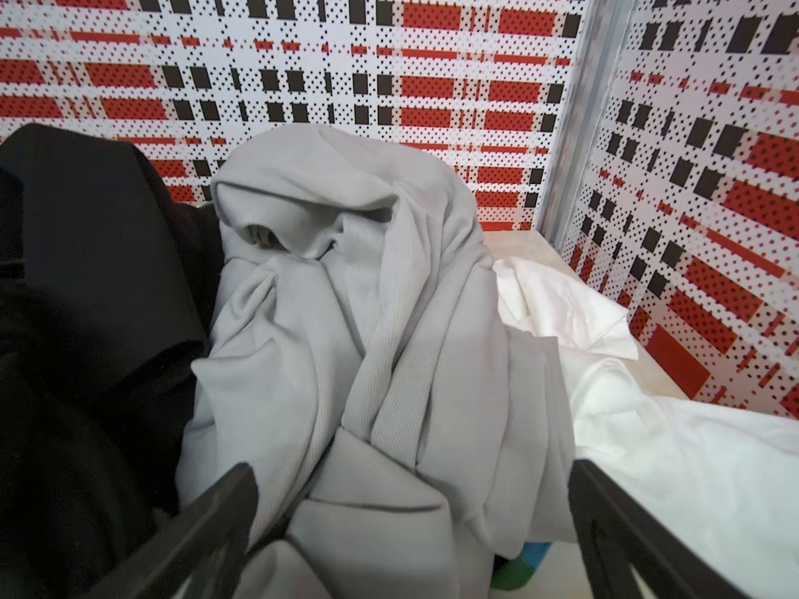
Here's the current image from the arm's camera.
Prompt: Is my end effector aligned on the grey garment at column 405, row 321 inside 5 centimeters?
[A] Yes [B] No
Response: A

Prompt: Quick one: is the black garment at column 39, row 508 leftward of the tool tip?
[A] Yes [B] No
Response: A

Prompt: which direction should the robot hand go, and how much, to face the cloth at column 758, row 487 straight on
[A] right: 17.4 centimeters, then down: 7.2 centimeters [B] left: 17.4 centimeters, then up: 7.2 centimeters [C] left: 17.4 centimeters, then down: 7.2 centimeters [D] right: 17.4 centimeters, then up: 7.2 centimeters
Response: A

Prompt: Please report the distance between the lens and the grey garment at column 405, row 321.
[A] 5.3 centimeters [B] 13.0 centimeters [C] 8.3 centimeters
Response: B

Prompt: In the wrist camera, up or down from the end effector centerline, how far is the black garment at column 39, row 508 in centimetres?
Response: Down: 0.9 centimeters

